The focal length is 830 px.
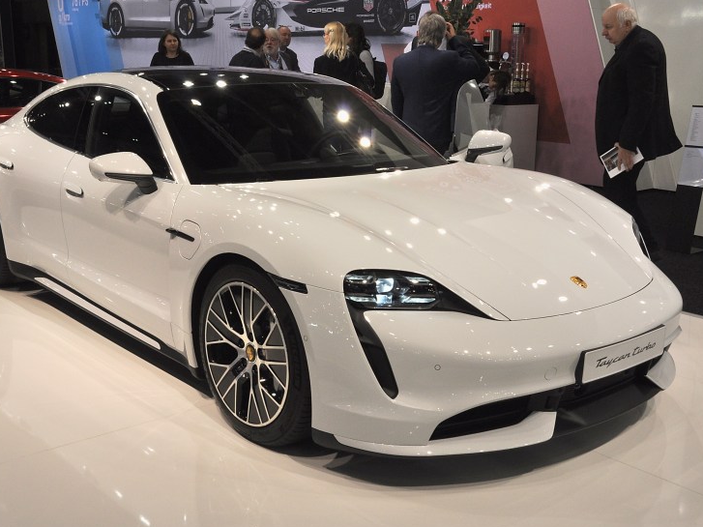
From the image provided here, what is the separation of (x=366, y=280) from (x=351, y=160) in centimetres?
104

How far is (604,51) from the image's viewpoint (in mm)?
8373

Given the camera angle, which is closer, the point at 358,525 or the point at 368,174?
the point at 358,525

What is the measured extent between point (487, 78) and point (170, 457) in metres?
6.80

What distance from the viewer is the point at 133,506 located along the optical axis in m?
2.50

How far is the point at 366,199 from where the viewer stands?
2919 millimetres

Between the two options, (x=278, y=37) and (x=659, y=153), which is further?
(x=278, y=37)

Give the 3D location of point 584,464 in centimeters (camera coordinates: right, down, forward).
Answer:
(77, 67, 278)

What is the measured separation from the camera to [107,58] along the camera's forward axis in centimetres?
1556

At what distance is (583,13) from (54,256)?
246 inches

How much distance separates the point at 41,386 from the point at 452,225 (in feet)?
6.04

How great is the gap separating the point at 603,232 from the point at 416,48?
10.4 feet

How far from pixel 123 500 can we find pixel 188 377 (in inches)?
39.6

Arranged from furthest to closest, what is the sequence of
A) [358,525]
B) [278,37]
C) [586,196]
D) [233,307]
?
[278,37], [586,196], [233,307], [358,525]

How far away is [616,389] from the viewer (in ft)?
9.14

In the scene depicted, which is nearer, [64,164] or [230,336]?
[230,336]

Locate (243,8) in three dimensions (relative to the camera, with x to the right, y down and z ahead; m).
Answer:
(-1.63, -3.84, 12.41)

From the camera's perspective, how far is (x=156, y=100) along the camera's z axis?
336cm

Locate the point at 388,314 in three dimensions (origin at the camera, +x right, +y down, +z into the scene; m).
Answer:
(0.11, 0.15, 2.41)

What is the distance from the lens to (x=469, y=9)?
28.1ft

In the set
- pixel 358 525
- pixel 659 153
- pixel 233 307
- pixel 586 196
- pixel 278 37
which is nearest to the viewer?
pixel 358 525

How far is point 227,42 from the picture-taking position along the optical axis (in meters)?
12.9

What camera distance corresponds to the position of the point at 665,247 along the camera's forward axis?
6.21 m
